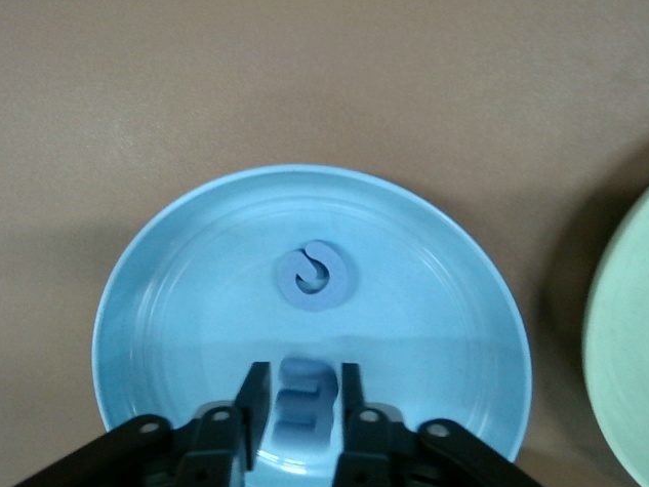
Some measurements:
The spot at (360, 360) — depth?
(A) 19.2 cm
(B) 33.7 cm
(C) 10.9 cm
(A) 19.2 cm
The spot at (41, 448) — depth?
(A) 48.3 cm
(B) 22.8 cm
(B) 22.8 cm
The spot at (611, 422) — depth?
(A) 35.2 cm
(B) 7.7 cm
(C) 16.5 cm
(C) 16.5 cm
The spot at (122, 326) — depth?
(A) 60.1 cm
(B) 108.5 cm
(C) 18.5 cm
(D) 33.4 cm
(C) 18.5 cm
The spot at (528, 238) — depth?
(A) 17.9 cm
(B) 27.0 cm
(A) 17.9 cm
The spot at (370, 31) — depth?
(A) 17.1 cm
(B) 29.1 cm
(A) 17.1 cm
